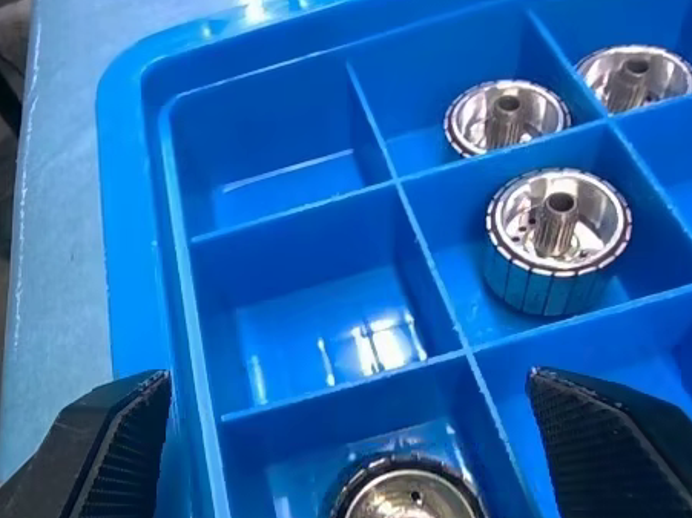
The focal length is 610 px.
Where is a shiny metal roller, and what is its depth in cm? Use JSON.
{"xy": [497, 114], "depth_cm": 16.7}
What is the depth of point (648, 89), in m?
0.167
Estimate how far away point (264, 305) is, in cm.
18.0
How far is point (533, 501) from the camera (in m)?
0.111
